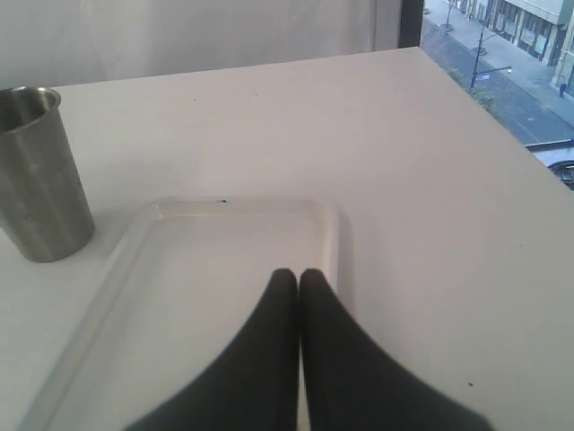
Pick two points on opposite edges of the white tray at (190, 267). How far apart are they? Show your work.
Physical size ≈ 24.4 cm
Opposite edges: (52, 373), (310, 201)
Apparent size = √((310 - 52)² + (373 - 201)²) = 310 px
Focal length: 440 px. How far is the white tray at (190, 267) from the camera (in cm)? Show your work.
Distance = focal length × physical size / apparent size = 440 × 24.4 / 310 = 34.6 cm
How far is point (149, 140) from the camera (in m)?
0.55
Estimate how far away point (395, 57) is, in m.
0.75
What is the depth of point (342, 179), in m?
0.46
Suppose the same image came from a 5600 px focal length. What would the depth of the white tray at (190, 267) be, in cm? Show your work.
Distance = focal length × physical size / apparent size = 5600 × 24.4 / 310 = 440.8 cm
